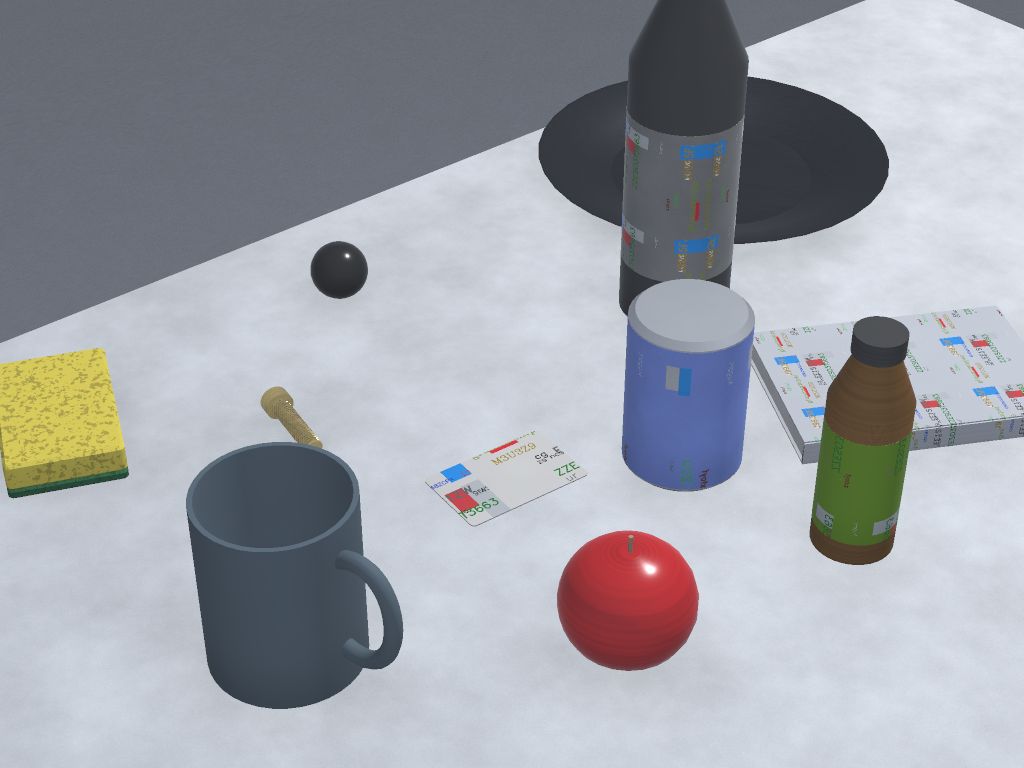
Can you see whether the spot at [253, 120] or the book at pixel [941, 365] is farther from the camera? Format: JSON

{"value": "spot at [253, 120]"}

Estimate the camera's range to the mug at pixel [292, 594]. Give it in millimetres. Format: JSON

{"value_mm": 913}

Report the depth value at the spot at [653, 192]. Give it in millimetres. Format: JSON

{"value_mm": 1182}

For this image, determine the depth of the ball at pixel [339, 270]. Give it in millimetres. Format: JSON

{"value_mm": 1246}

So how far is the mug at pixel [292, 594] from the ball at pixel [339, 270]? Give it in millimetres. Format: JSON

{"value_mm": 380}

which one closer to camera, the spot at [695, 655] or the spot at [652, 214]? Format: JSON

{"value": "spot at [695, 655]"}

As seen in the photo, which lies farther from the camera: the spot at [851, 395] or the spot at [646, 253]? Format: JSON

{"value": "spot at [646, 253]"}

